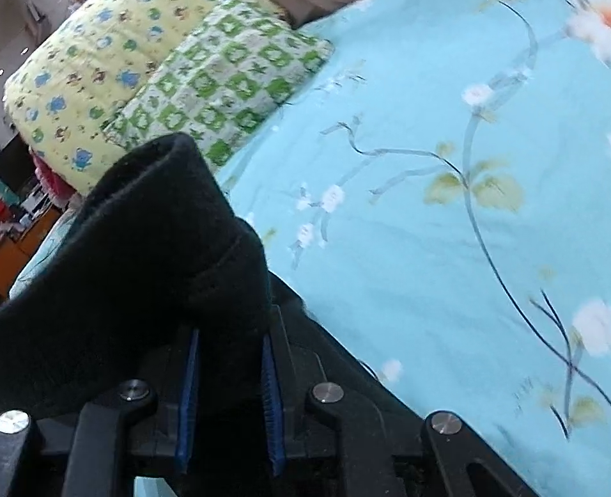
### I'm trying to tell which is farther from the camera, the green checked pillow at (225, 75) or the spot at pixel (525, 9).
The green checked pillow at (225, 75)

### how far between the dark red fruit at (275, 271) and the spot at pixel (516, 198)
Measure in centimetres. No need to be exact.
I can't spot any dark red fruit.

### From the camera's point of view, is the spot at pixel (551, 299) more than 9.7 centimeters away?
Yep

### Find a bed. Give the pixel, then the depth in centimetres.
(519, 210), 23 centimeters

